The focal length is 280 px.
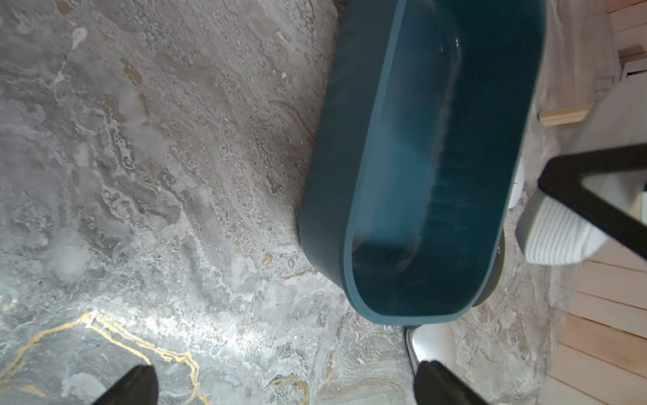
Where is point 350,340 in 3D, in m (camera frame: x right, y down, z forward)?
(0.022, 0.114, 0.249)

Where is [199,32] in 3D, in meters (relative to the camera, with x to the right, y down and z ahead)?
(-0.068, -0.086, 0.147)

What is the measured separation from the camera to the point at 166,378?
155 millimetres

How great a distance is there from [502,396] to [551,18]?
0.514 metres

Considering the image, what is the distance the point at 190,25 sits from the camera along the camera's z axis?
0.144 meters

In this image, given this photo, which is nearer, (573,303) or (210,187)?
(210,187)

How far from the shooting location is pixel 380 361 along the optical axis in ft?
0.920

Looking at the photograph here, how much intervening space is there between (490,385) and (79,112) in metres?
0.575

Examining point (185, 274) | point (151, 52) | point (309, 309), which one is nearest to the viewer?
point (151, 52)

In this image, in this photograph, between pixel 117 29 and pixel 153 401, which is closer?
pixel 153 401

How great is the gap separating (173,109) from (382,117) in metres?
0.157

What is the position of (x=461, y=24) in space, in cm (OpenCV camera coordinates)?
(11.3, -13.9, 26.0)

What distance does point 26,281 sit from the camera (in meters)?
0.112

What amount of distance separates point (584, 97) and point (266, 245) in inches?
22.71

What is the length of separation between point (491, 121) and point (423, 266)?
4.87 inches

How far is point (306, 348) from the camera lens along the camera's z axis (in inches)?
8.66

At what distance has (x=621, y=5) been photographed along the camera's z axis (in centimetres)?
53.7

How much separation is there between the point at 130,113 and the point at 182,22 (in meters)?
0.053

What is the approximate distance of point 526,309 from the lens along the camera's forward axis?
493 mm

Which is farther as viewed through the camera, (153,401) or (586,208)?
(586,208)

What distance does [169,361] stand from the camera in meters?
0.155

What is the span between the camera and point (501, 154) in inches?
9.57

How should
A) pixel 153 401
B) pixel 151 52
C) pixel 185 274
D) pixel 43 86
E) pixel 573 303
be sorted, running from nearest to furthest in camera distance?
pixel 153 401
pixel 43 86
pixel 151 52
pixel 185 274
pixel 573 303
